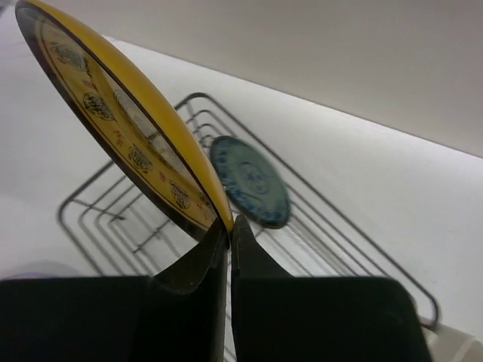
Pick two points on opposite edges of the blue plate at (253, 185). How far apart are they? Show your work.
True size ≈ 14.3 cm
Edges: (216, 139), (284, 224)
Size in the image = √((284 - 216)² + (224 - 139)²) = 109 px
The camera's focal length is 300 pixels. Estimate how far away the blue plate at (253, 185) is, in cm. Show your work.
Distance = focal length · true size / size in the image = 300 · 14.3 / 109 = 39.4 cm
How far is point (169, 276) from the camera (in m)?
0.076
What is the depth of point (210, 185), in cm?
11.2
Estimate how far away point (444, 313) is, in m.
0.424
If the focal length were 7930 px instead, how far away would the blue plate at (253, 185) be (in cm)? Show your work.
Distance = focal length · true size / size in the image = 7930 · 14.3 / 109 = 1040.4 cm
